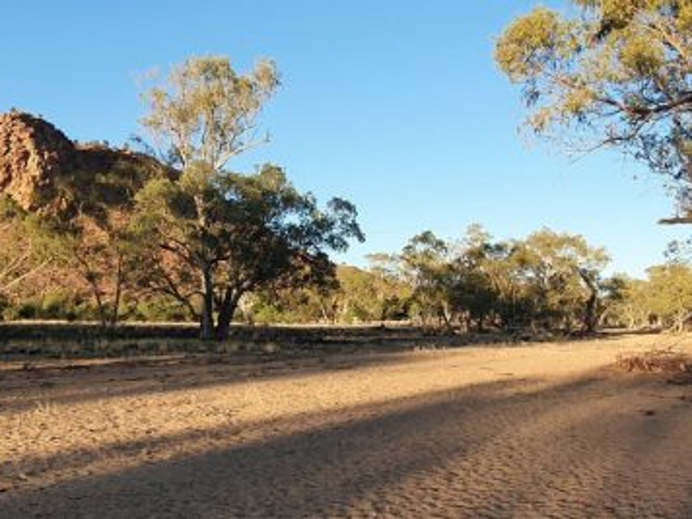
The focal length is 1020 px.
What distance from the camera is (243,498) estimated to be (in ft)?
20.3

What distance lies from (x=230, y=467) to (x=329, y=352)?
22.8m

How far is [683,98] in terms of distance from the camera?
18.0 meters

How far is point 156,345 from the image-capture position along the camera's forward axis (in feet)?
105

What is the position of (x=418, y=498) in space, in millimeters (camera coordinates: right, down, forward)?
(442, 1493, 6409)

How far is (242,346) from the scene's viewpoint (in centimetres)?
3267

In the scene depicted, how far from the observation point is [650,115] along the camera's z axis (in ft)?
60.8

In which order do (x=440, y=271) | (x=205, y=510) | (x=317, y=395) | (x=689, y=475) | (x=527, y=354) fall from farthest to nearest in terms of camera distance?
(x=440, y=271) → (x=527, y=354) → (x=317, y=395) → (x=689, y=475) → (x=205, y=510)

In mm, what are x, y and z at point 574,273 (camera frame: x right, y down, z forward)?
(15730, 959, 72487)

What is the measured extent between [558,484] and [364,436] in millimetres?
2600

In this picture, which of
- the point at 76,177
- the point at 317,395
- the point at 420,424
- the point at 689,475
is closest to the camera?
the point at 689,475

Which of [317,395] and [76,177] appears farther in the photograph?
[76,177]

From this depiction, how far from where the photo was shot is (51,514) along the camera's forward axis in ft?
18.4

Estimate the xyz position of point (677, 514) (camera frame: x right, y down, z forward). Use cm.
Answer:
(190, 148, 608)

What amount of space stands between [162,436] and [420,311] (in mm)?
70767

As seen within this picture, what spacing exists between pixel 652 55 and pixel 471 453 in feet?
36.2

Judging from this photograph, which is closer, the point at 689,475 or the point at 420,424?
the point at 689,475

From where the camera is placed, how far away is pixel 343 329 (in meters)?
63.7

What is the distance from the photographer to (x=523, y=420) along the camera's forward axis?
1082 centimetres

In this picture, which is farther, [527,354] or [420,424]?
[527,354]

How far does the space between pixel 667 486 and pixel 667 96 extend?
12.5m

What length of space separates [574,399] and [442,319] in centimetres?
6345

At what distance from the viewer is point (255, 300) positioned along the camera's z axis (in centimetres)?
7469
